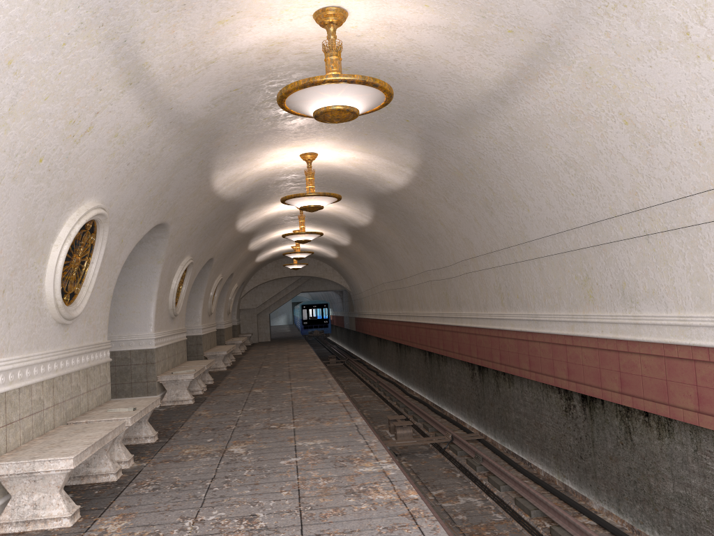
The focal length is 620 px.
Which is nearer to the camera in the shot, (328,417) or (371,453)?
(371,453)

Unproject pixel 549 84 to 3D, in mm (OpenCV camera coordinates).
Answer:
(1701, -1627, 5476)

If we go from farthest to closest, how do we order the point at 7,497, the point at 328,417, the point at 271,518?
the point at 328,417
the point at 7,497
the point at 271,518

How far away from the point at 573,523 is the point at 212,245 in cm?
982

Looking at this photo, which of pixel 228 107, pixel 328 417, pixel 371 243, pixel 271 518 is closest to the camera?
pixel 271 518

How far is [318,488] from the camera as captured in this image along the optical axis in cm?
508

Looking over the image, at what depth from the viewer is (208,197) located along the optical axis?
10164 millimetres

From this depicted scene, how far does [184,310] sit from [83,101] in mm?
9150

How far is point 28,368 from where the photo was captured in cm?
524

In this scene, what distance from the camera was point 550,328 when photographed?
7.97 metres

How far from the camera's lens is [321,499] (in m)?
4.77

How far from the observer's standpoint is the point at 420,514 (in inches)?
170

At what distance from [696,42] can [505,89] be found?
217 centimetres

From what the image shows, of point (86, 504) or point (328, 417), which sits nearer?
point (86, 504)

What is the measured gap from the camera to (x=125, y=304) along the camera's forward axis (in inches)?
406

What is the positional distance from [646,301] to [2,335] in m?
5.57

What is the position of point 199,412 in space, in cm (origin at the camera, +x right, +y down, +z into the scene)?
(-239, 220, 941)

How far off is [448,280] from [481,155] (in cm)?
506

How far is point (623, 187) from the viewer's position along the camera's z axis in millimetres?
5638

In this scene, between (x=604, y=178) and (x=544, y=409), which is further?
(x=544, y=409)

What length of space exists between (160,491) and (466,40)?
187 inches

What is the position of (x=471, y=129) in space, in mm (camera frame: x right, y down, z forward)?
(1335, -1621, 7241)

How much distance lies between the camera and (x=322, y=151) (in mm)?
10043
